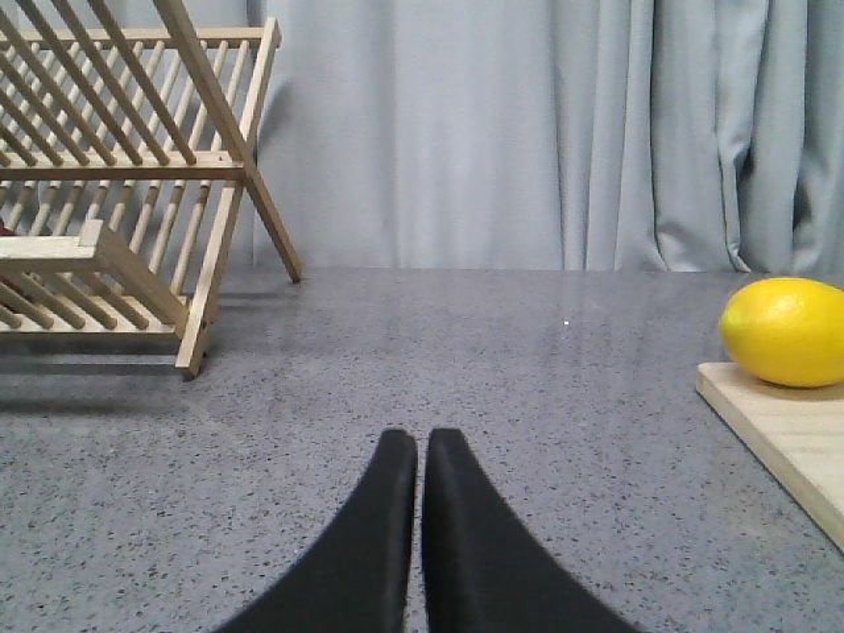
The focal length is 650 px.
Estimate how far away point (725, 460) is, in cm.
34.9
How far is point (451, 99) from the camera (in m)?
0.75
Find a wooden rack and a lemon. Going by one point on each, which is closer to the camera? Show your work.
Wooden rack: at (112, 157), depth ~ 53.8 cm
Lemon: at (781, 326), depth ~ 36.4 cm
Comparison: 36.4 < 53.8
Closer to the camera: lemon
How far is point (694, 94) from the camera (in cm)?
68.9
